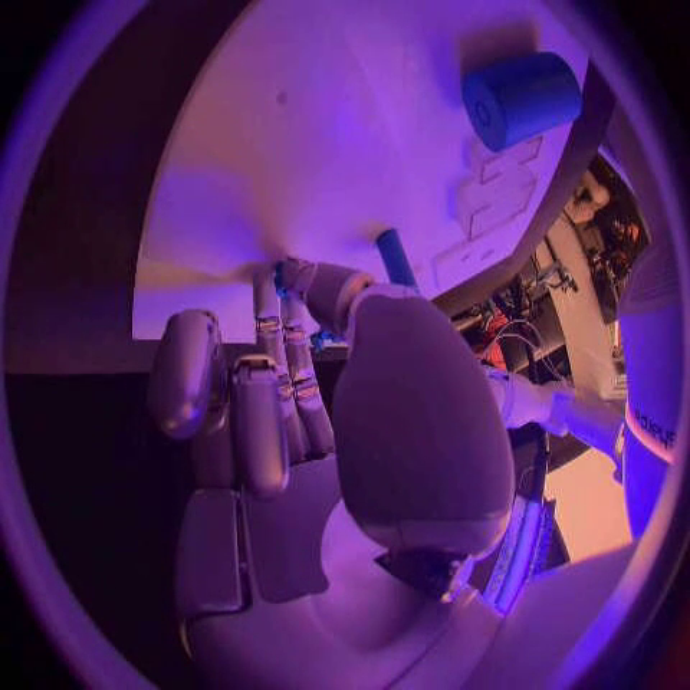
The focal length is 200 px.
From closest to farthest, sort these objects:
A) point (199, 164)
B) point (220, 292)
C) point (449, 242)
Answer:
point (199, 164)
point (220, 292)
point (449, 242)

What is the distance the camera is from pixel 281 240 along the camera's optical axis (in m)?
0.10

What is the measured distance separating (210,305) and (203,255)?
4.6 centimetres

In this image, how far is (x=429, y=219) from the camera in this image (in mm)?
135

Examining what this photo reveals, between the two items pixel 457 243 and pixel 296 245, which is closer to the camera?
pixel 296 245

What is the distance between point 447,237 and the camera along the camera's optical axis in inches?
6.58

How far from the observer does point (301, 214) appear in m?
0.10

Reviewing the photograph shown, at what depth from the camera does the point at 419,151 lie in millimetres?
81

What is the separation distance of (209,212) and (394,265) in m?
0.11

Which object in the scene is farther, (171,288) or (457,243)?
(457,243)

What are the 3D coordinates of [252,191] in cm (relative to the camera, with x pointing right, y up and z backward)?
(-4.0, 5.5, -7.2)

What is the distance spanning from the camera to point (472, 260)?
229mm

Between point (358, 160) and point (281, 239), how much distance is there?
0.181ft

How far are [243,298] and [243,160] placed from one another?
91 mm

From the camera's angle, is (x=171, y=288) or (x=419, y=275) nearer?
(x=171, y=288)

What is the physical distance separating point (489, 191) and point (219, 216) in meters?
0.17

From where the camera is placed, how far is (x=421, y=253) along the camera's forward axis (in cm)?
17.9

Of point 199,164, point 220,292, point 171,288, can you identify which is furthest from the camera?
point 220,292

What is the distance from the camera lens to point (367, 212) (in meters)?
0.11

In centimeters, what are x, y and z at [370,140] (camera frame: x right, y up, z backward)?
(1.3, 7.5, -7.0)

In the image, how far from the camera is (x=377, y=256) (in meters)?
0.16

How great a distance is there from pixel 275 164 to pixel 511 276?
684 millimetres

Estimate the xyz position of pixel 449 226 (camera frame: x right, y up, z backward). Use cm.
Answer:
(10.0, 8.7, -15.1)
